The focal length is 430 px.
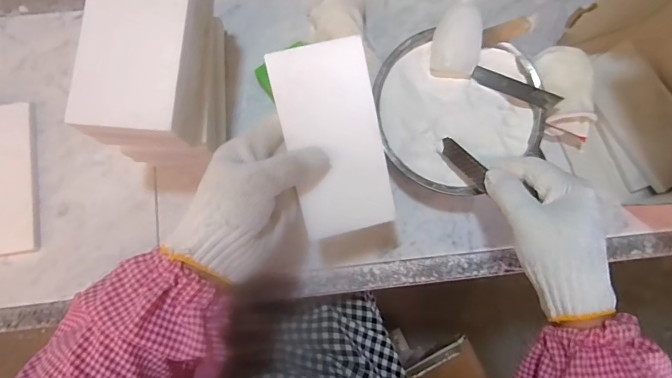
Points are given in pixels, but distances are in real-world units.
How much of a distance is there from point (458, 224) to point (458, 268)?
0.152ft

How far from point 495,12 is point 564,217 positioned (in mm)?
279

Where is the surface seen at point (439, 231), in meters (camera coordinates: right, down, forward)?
(0.106, 0.044, 0.438)

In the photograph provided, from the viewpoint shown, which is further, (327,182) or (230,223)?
(327,182)

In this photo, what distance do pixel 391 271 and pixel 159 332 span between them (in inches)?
9.32

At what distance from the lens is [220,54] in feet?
1.431

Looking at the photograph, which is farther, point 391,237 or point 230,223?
point 391,237

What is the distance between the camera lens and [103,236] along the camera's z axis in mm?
419

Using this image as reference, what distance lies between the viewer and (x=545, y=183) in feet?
1.102

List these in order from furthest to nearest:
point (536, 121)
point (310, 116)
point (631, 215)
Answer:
point (631, 215) > point (536, 121) > point (310, 116)

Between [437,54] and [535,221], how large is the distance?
7.59 inches

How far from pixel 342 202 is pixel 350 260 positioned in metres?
0.104

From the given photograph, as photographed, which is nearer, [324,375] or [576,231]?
[576,231]

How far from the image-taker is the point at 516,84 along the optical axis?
42.2cm

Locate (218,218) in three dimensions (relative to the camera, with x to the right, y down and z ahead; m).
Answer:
(-0.078, 0.020, 0.284)

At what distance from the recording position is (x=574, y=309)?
0.297 meters

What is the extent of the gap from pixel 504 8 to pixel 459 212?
0.786 feet

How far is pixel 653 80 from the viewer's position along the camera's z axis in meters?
0.449

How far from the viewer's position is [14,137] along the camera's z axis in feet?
1.415

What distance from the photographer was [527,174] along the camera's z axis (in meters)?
0.350

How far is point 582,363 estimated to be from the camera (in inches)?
11.50

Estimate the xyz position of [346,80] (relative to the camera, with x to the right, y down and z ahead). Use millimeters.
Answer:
(8, -83, 328)

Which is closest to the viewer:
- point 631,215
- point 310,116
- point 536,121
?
point 310,116
